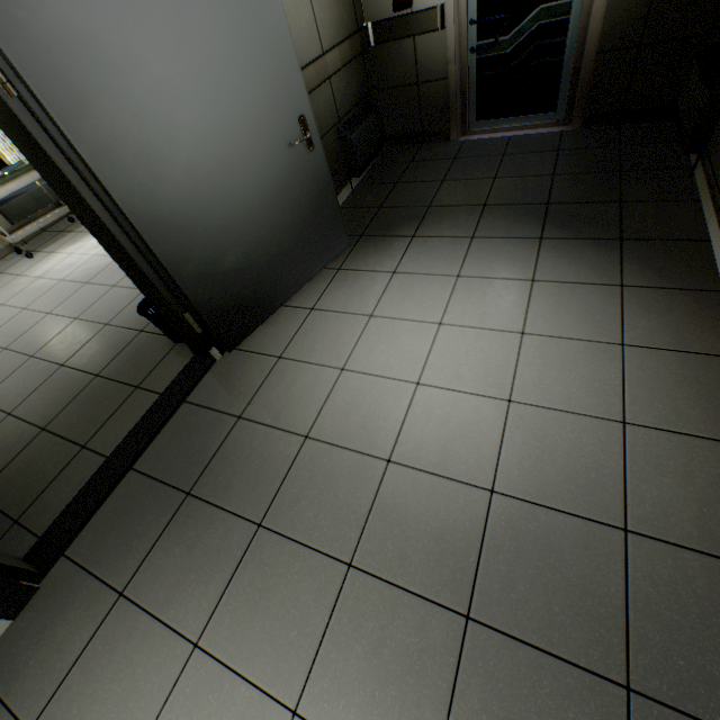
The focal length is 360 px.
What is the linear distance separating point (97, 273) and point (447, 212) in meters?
3.92

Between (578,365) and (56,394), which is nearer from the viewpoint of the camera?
(578,365)

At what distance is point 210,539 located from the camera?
1780 mm

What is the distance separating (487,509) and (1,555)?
237cm

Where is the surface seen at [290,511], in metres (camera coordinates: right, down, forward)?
(-0.34, 0.75, 1.78)

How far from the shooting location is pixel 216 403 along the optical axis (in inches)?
93.4

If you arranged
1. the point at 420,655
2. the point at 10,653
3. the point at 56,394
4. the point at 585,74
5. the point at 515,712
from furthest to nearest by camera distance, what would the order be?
the point at 585,74 → the point at 56,394 → the point at 10,653 → the point at 420,655 → the point at 515,712

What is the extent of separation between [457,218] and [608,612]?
111 inches

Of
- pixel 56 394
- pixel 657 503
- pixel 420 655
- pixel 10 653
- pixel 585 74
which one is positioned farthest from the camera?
pixel 585 74

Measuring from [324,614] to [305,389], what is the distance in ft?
3.89

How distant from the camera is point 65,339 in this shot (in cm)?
335

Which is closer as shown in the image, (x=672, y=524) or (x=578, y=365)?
(x=672, y=524)

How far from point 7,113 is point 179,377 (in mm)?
1591

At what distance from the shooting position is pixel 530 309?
2268 millimetres

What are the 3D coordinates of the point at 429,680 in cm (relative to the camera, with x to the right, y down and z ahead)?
(24, 113, 127)

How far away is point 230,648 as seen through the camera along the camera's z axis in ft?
4.81

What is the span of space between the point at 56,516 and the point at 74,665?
0.85 metres

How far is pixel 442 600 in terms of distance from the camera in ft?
4.61

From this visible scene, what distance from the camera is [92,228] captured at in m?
1.93

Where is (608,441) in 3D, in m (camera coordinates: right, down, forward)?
(1.14, 0.37, 1.65)

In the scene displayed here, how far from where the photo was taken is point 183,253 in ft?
6.97

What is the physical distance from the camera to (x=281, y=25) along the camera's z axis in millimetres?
2102

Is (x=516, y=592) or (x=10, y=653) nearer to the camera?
(x=516, y=592)
